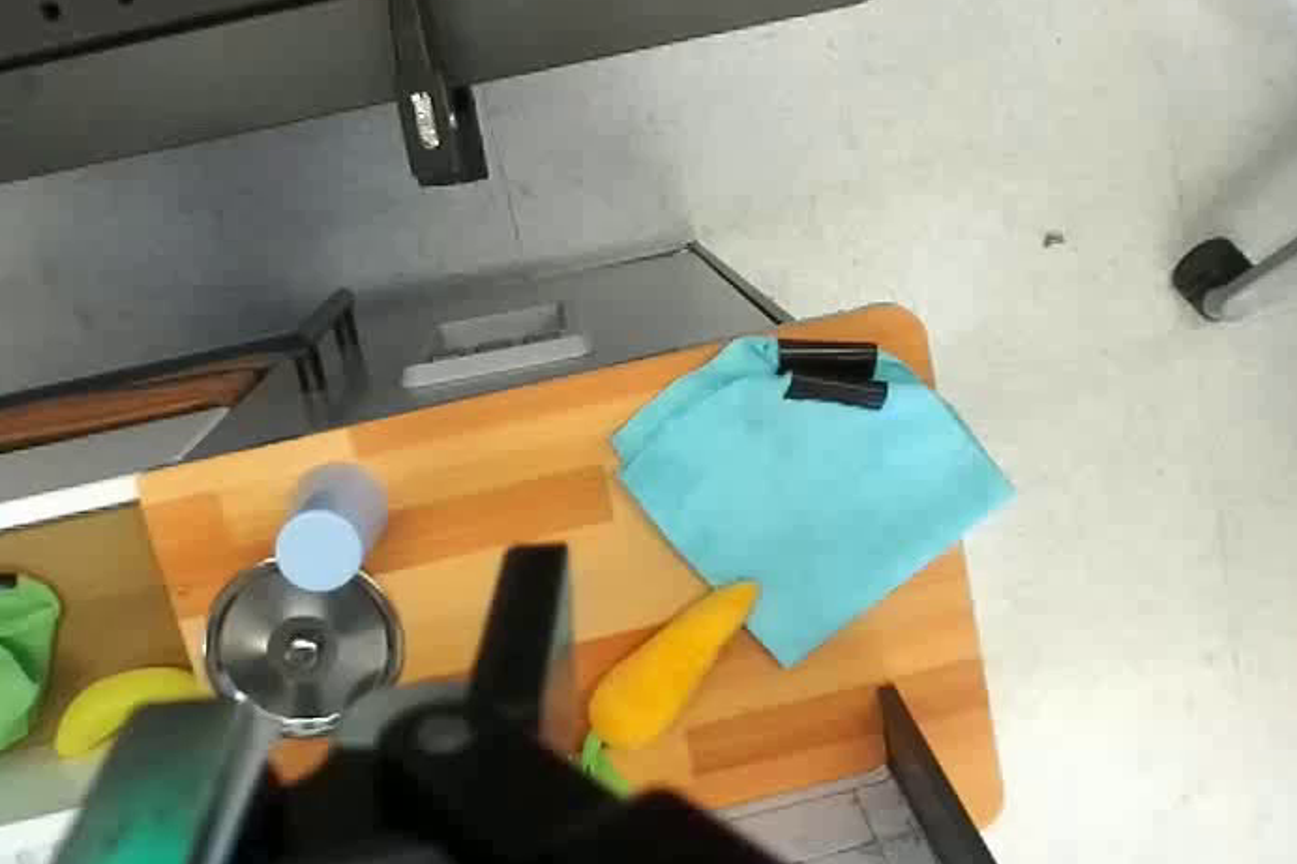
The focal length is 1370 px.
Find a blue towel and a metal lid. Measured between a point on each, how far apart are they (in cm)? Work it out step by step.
Blue towel: pixel (805, 497), depth ≈ 68.9 cm
Metal lid: pixel (306, 647), depth ≈ 69.0 cm
Offset in the image plane ≈ 26.1 cm
Depth offset = 69.0 - 68.9 = 0.1 cm
Straight-line distance = sqrt(offset in the image plane^2 + depth offset^2) = sqrt(26.1^2 + 0.1^2) = 26.1 cm
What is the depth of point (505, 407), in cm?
67.8
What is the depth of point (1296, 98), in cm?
127.2
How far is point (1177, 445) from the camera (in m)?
1.336
